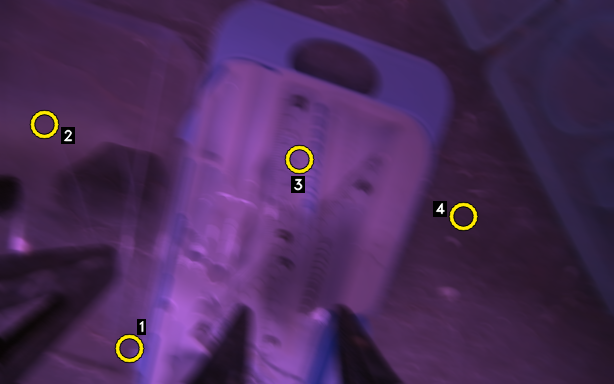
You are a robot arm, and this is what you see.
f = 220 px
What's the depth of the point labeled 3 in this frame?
88 mm

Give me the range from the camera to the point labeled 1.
127 mm

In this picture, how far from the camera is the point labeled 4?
111 mm

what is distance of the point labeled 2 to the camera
108 mm

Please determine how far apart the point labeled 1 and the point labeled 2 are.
123 mm

